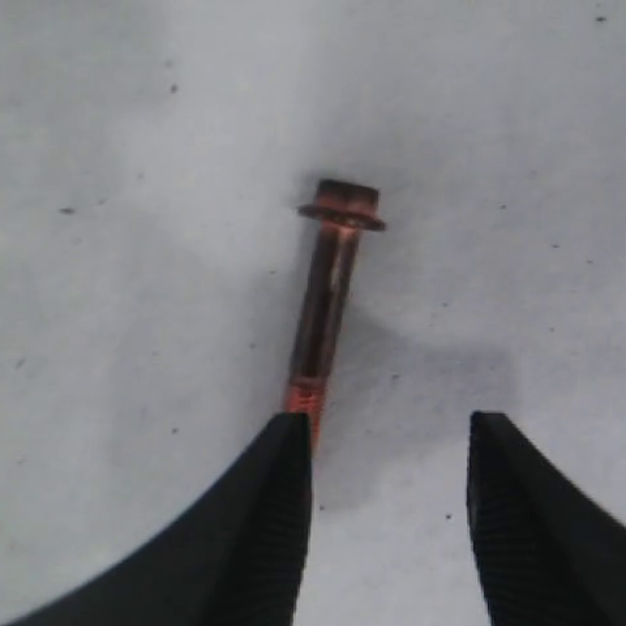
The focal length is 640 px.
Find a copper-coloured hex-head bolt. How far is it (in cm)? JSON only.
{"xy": [343, 208], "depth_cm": 14.6}
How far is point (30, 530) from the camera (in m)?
0.153
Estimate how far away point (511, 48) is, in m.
0.161
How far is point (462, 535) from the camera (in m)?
0.165
